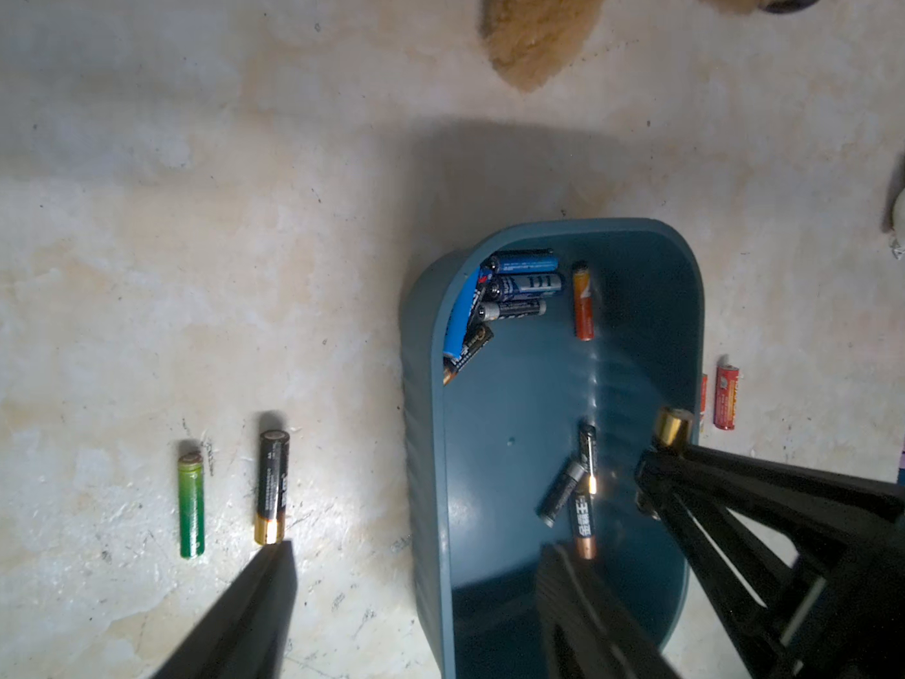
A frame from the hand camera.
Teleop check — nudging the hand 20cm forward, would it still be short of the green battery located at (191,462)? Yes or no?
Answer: No.
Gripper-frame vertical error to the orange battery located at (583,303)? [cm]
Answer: Move 2.7cm down.
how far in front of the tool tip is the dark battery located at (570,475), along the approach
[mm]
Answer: 149mm from the fingertips.
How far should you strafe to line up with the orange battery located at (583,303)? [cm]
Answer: My estimate is 9.7cm right.
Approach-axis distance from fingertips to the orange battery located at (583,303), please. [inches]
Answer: 7.2in ahead.
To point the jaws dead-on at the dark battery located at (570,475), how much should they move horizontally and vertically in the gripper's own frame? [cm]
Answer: Go 9.5cm right and 12.9cm down.
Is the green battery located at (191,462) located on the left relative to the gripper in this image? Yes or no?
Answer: Yes.
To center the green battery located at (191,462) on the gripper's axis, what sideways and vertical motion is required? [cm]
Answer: You'd move 10.4cm left and 5.2cm down.
